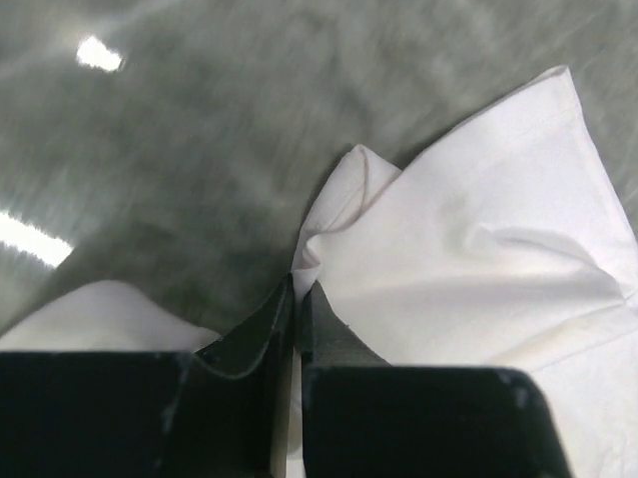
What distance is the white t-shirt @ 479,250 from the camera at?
17.7 cm

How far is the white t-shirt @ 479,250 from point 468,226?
1.4 cm

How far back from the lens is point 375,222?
15.7 cm

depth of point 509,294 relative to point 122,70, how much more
7.6 cm

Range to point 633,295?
22.1 cm

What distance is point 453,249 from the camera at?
17.2 cm

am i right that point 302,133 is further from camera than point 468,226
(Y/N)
N

